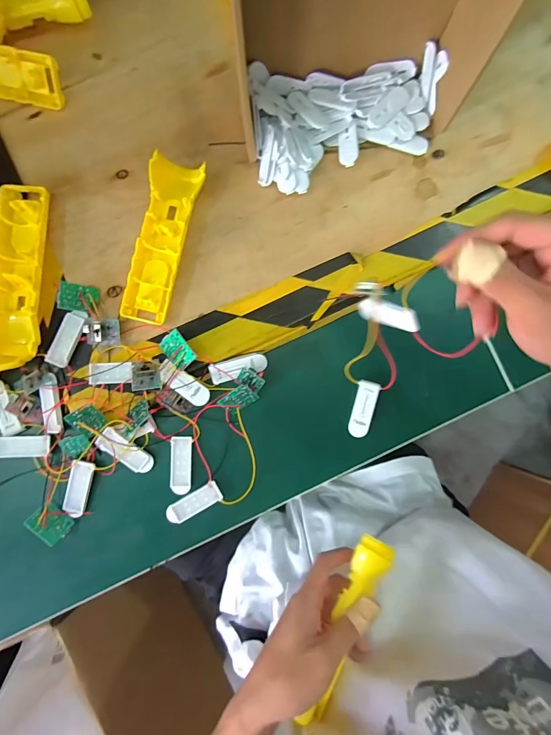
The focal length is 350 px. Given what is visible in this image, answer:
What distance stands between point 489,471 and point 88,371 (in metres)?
1.215

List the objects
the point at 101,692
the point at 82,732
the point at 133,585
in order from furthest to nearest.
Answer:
the point at 133,585, the point at 101,692, the point at 82,732

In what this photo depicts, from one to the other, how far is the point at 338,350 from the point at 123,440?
237mm

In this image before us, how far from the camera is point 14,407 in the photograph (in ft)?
1.127

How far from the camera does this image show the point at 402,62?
346 mm

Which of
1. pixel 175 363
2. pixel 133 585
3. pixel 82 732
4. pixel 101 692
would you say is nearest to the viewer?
pixel 175 363

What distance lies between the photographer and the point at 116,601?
0.649 metres

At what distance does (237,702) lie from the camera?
0.944 feet

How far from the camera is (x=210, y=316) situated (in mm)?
355

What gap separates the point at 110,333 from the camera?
1.112ft

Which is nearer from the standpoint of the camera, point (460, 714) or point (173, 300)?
point (460, 714)

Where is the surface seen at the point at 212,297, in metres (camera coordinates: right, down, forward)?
(-0.064, -0.071, 0.356)

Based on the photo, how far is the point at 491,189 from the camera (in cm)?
37.0

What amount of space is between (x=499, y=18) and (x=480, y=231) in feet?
0.674

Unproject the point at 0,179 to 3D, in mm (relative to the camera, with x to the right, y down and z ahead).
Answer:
(-274, -187, 351)

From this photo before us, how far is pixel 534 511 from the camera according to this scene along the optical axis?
902 millimetres

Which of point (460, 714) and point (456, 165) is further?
point (456, 165)

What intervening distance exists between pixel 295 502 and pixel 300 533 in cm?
4.2

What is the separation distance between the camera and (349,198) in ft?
1.189

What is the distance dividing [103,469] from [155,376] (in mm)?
112

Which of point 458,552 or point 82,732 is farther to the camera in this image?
point 82,732

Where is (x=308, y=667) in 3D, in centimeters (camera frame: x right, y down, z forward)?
(2.7, 24.1, 28.3)

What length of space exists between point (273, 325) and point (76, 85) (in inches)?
12.57
